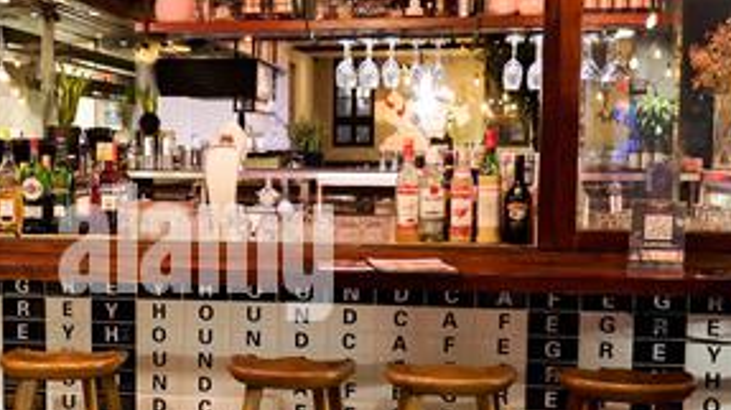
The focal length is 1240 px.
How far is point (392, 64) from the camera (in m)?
7.75
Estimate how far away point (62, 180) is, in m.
4.79
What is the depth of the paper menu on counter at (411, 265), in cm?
389.8
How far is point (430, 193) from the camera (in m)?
4.41
